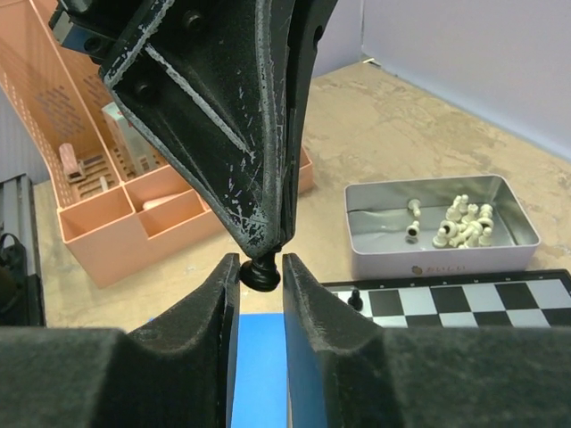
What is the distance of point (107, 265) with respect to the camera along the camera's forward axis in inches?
17.88

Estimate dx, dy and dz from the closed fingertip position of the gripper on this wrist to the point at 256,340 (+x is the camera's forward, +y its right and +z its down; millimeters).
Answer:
(248, -21, 113)

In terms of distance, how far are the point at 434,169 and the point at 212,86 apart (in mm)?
503

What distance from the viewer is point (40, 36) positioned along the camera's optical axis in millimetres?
545

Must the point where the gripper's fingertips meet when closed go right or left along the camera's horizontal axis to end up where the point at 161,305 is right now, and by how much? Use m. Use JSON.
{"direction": "left", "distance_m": 0.135}

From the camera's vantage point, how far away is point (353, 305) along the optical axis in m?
0.397

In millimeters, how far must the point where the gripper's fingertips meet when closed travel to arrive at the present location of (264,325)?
279

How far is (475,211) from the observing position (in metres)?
0.465

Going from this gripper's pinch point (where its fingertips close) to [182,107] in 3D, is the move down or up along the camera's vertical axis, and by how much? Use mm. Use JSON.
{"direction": "up", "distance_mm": 55}

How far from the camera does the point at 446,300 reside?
396 mm

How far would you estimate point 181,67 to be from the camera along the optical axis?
12.6 cm

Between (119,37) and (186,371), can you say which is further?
(119,37)

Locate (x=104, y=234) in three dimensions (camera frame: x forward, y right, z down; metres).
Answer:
(0.427, -0.205, 0.023)

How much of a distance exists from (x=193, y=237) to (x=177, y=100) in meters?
0.384

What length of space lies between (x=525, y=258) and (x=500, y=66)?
0.352 m

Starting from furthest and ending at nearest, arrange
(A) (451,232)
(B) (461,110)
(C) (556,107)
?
(B) (461,110), (C) (556,107), (A) (451,232)

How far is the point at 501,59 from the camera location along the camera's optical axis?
0.606 meters

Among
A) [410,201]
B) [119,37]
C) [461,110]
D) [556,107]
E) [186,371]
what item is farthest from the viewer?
[461,110]

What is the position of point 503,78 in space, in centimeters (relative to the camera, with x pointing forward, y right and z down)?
(61.7, 33.7, -20.9)

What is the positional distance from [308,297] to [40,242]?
0.577 metres

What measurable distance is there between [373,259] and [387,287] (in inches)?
1.32

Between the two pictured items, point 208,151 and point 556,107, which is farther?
point 556,107

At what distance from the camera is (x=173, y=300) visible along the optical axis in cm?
44.9

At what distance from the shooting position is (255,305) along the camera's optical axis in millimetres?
433

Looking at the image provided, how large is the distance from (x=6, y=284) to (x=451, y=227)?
0.529 m

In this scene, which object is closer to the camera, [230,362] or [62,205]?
[230,362]

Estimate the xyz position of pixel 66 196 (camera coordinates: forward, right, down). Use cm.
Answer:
(54.0, -31.6, -2.5)
